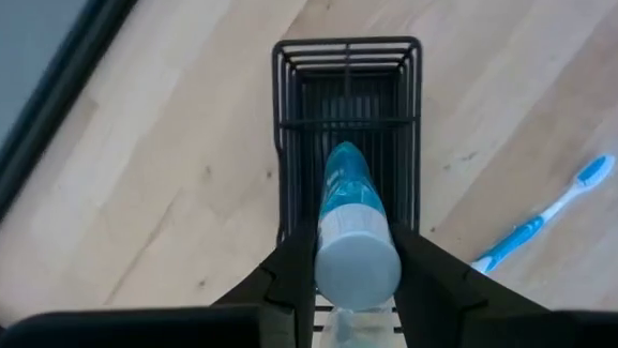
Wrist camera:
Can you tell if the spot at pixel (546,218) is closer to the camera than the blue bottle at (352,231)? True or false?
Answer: False.
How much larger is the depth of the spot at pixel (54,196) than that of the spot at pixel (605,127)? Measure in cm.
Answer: 6.0
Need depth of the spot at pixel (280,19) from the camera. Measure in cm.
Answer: 26.6
